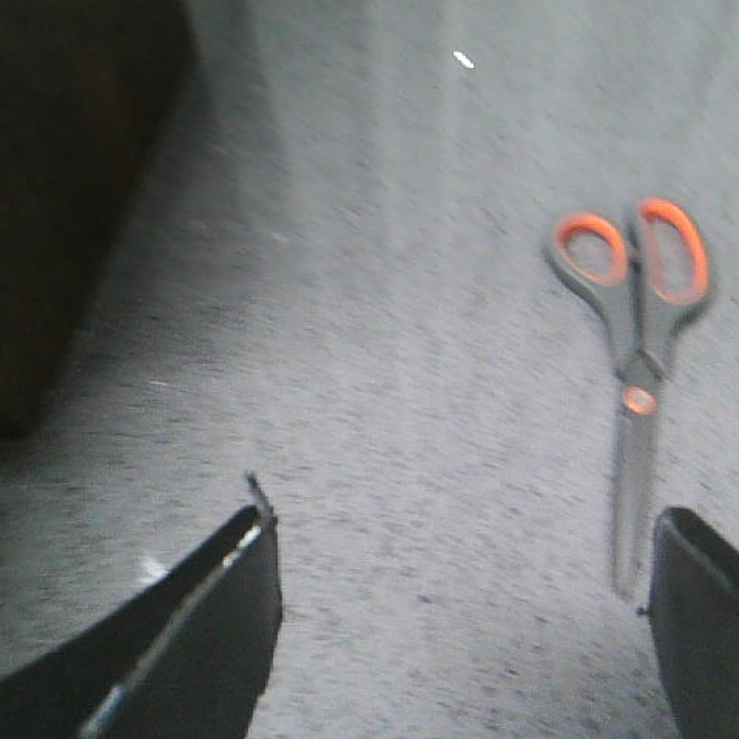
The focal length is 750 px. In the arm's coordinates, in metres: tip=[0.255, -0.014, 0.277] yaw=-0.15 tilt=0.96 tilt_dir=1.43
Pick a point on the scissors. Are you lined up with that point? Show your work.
Scissors: pixel (633, 371)
Where the gripper would land if lowered vertically: (488, 724)
Offset right in the picture: about 0.068 m
Offset up in the picture: about 0.137 m
Picture right, in the arm's axes = (cos(yaw), sin(yaw)) = (cos(-0.15), sin(-0.15)) = (0.989, -0.149)
Picture up, in the arm's axes = (-sin(yaw), cos(yaw)) = (0.149, 0.989)
Move = offset right * picture right + offset up * picture up = 0.068 * (0.989, -0.149) + 0.137 * (0.149, 0.989) = (0.088, 0.125) m
Goal = tip + move = (0.255, -0.014) + (0.088, 0.125) = (0.343, 0.111) m
Length of the move = sqrt(0.088^2 + 0.125^2) = 0.153 m
Lined up (within 0.02 m)? 0.153 >= 0.02, so no
